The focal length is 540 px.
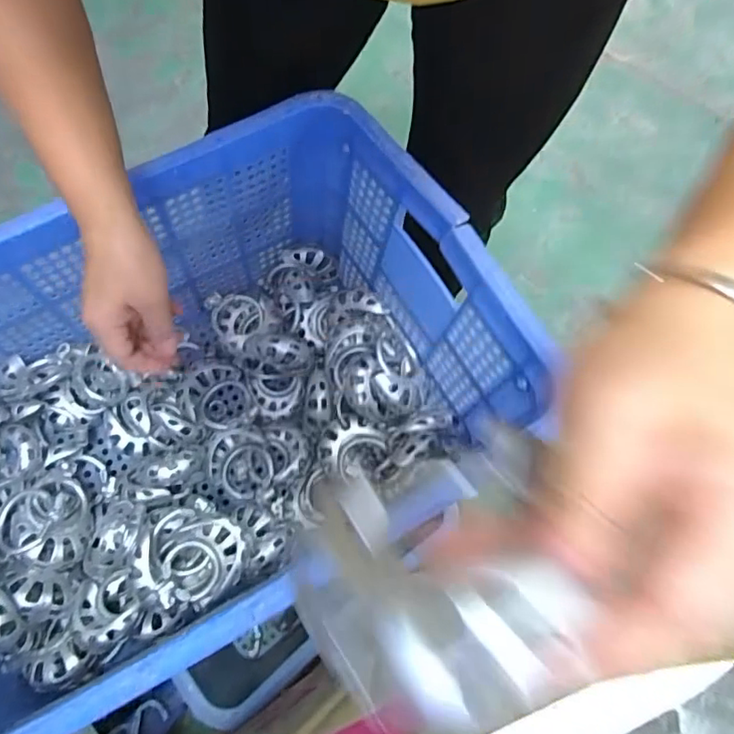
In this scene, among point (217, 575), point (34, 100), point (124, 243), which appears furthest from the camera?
point (217, 575)

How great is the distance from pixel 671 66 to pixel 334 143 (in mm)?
1210

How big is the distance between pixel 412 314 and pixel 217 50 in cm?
34.4

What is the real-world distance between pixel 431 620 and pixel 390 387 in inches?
16.56

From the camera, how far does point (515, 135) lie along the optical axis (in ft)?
1.755

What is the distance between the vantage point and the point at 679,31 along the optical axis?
4.461 feet

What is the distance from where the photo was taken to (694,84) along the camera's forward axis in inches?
50.82

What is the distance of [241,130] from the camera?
1.441ft

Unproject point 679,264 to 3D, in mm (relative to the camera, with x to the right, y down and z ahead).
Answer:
(101, -36, 195)

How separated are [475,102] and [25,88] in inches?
15.97

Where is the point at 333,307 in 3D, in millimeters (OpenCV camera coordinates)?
(-45, -72, 621)

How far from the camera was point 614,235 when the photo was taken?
1.137 m

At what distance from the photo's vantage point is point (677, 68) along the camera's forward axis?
1.321 meters

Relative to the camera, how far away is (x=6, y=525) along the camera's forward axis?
1.649ft

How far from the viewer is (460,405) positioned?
1.856 ft

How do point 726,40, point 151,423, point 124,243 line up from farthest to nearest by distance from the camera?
point 726,40 > point 151,423 > point 124,243

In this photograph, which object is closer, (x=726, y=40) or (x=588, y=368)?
(x=588, y=368)

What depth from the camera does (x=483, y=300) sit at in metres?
0.432

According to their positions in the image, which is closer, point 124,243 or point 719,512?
point 719,512

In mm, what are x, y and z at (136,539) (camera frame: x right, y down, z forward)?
(-218, 158, 487)

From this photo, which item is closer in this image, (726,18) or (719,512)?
(719,512)

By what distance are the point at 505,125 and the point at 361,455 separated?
14.64 inches

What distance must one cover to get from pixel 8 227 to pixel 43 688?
420mm
